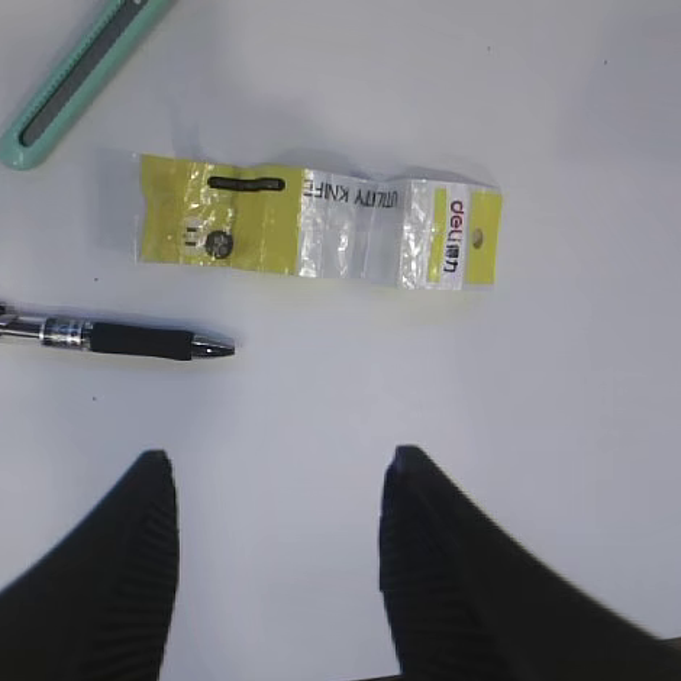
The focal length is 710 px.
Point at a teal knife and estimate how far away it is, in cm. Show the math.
Pixel: (80, 78)
Endpoints: (63, 61), (99, 90)
Size in the image = sqrt((99 - 63)**2 + (90 - 61)**2) = 46 px
Physical size ~ 1.6 cm
Distance from the camera = focal length * physical size / size in the image = 710 * 1.6 / 46 = 24.7 cm
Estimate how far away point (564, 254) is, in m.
0.269
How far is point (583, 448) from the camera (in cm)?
27.8
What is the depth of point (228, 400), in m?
0.279
